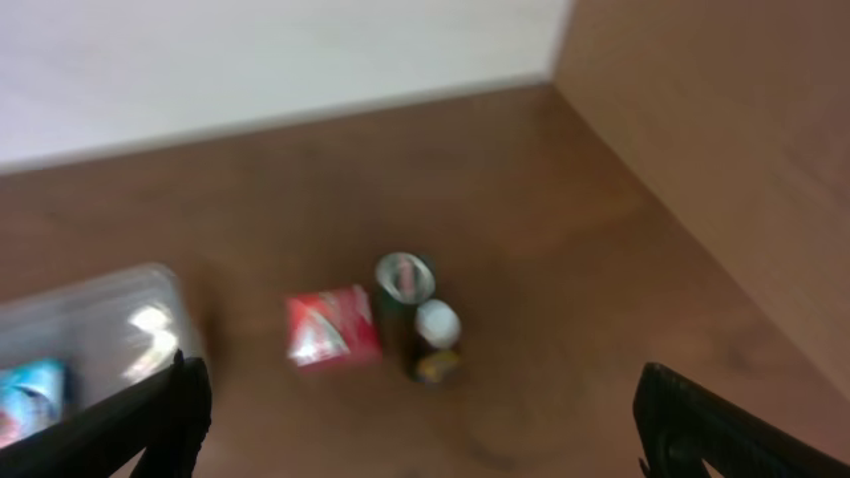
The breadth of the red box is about 84 mm.
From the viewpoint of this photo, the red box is 440 mm away.
